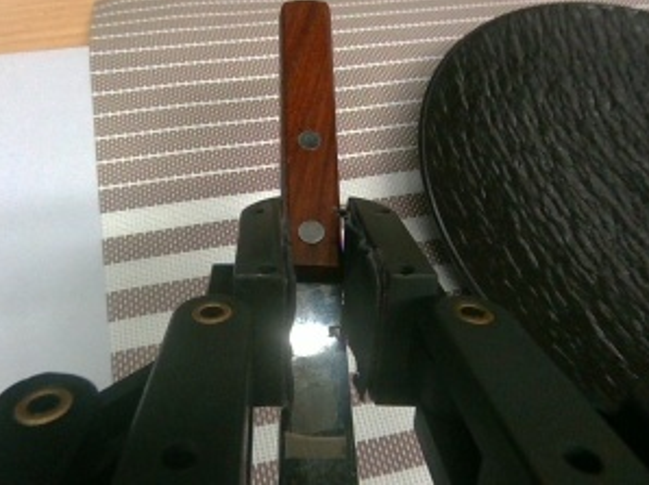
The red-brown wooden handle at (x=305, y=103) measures 0.013 meters across.
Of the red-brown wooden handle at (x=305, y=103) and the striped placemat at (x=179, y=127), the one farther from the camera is the striped placemat.
